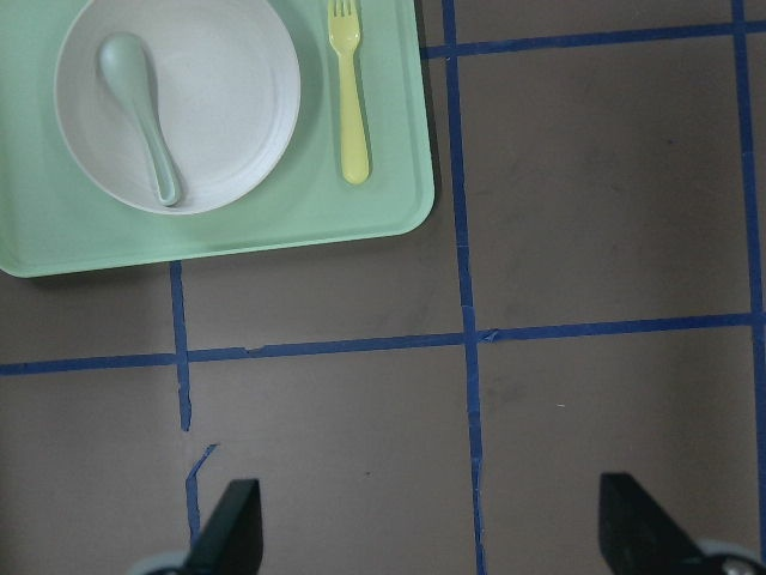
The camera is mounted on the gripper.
### Relative move from jaws to the plate near (x=222, y=54)? Round it.
Should be 15 cm to the left, 22 cm up and 32 cm forward.

